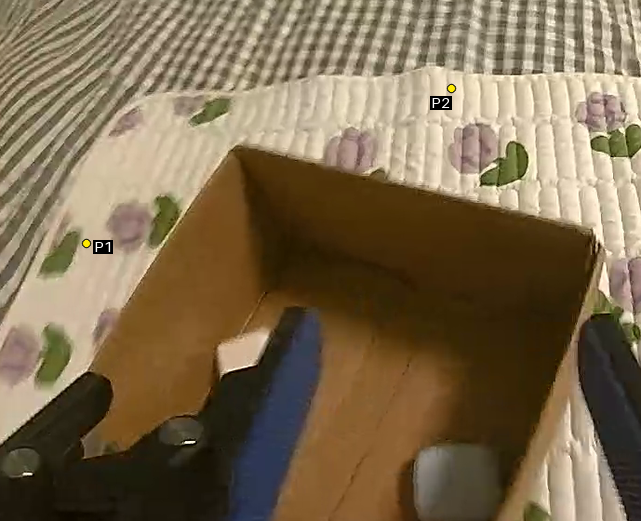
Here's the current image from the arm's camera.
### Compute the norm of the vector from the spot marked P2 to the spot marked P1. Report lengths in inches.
13.1

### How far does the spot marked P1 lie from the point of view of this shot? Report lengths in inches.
17.8

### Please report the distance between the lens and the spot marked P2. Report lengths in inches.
18.1

